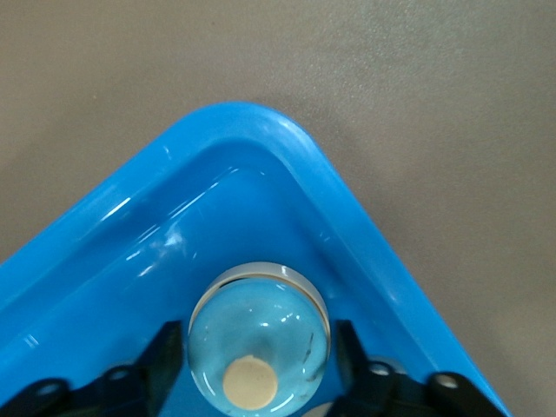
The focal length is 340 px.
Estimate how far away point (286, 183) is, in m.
0.134
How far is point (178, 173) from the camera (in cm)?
12.7
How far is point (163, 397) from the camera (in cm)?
12.9
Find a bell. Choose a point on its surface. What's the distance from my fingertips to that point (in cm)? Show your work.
Where the fingertips would meet: pixel (257, 332), depth ≈ 16.4 cm
Bell: pixel (259, 334), depth ≈ 12.3 cm
Forward = object depth - fingertip depth = 12.3 - 16.4 = -4.1 cm
Right of the fingertips ≈ 0.3 cm
Down from the fingertips ≈ -1.4 cm
Distance = √(forward² + right² + down²) = √((-4.1)² + 0.3² + (-1.4)²) = 4.3 cm
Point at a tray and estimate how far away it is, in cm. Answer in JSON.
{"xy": [130, 261], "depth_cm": 15.8}
